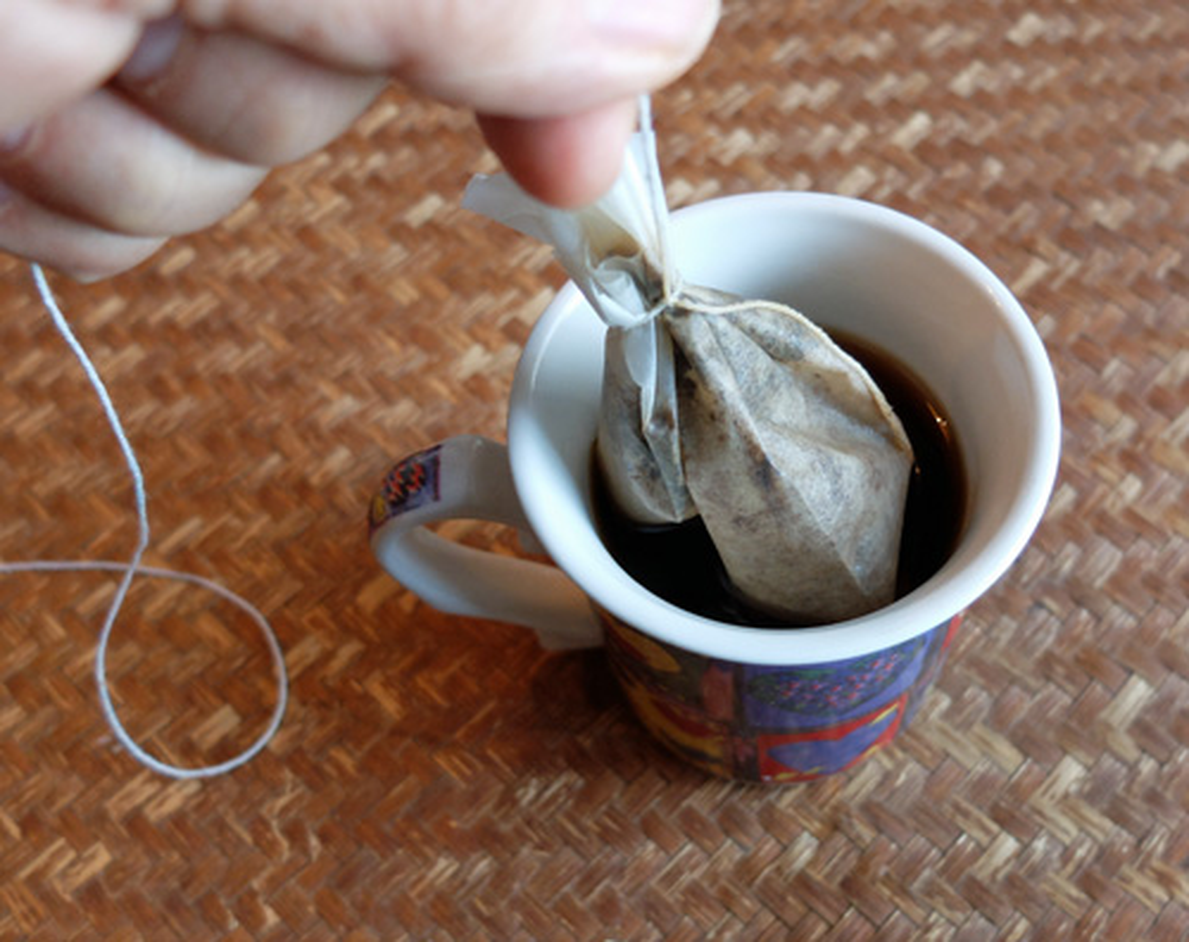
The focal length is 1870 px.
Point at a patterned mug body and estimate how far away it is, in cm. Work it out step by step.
Pixel: (774, 702)
Opposite edges: (631, 702), (916, 702)
Size in the image = 916 - 631 = 285 px
Physical size ~ 5.0 cm
Distance = focal length * physical size / size in the image = 1870 * 5.0 / 285 = 32.8 cm
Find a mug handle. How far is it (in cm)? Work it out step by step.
Pixel: (467, 567)
Opposite edges: (393, 467), (598, 645)
Size in the image = sqrt((598 - 393)**2 + (645 - 467)**2) = 271 px
Physical size ~ 5.0 cm
Distance = focal length * physical size / size in the image = 1870 * 5.0 / 271 = 34.5 cm
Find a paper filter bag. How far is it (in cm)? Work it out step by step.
Pixel: (726, 410)
Opposite edges: (507, 177), (883, 605)
Size in the image = sqrt((883 - 507)**2 + (605 - 177)**2) = 570 px
Physical size ~ 9.2 cm
Distance = focal length * physical size / size in the image = 1870 * 9.2 / 570 = 30.2 cm
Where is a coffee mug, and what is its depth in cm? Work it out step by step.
Pixel: (676, 645)
Opposite edges: (453, 612), (1037, 341)
Size in the image = sqrt((1037 - 453)**2 + (612 - 341)**2) = 644 px
Physical size ~ 11.1 cm
Distance = focal length * physical size / size in the image = 1870 * 11.1 / 644 = 32.2 cm
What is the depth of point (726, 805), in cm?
36.3
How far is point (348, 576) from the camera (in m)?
0.39
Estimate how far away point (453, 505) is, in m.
0.32
